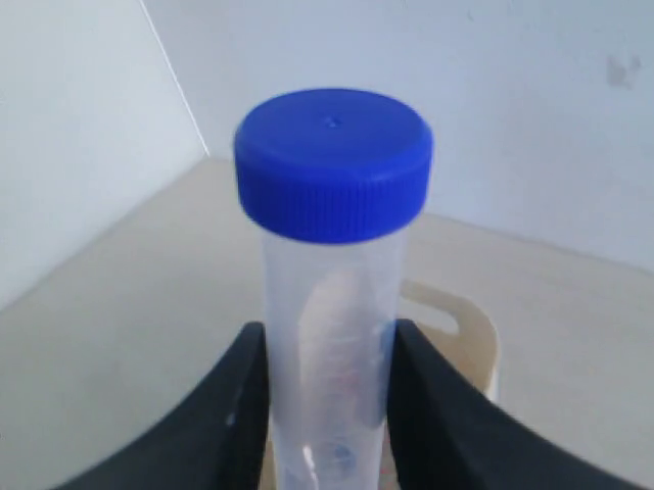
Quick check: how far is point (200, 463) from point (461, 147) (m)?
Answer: Straight line: 0.598 m.
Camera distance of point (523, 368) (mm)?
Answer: I'd say 522 mm.
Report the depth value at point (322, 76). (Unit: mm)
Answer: The depth is 684 mm.
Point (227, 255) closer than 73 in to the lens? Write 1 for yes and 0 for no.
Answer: 1
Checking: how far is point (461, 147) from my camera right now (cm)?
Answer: I'd say 62.0 cm.
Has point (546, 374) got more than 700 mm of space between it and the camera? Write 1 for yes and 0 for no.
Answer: 0
